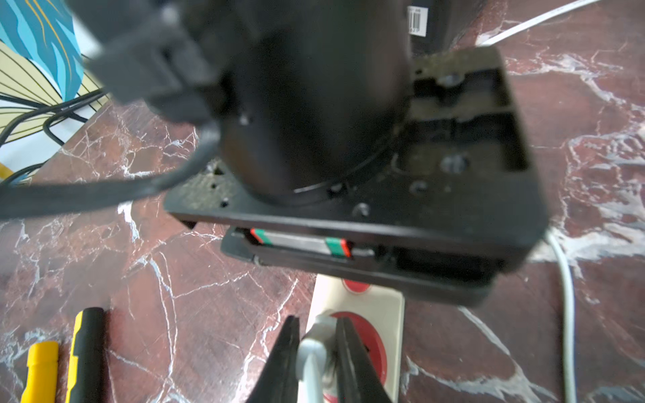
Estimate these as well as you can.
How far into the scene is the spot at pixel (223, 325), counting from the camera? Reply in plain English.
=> Roughly 16.1 centimetres.
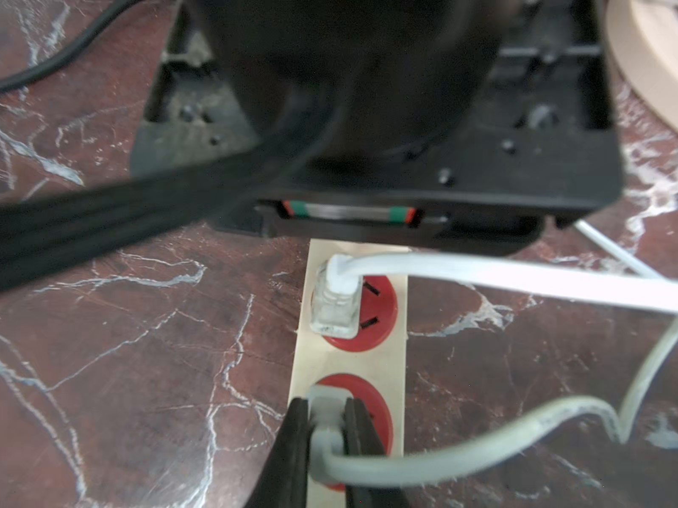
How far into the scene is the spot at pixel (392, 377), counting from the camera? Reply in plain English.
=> Roughly 12.2 centimetres.
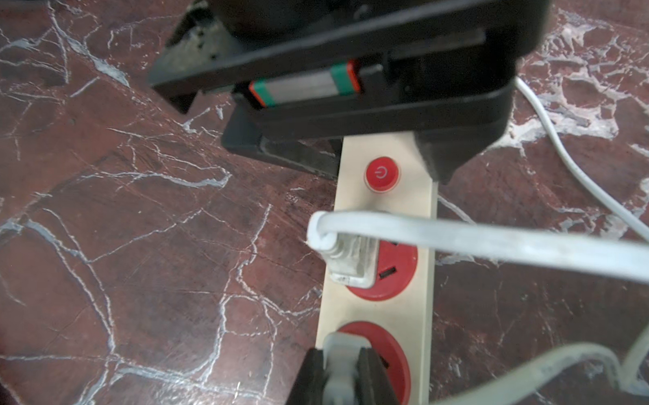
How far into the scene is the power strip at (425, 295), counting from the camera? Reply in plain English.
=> Roughly 10.5 centimetres.
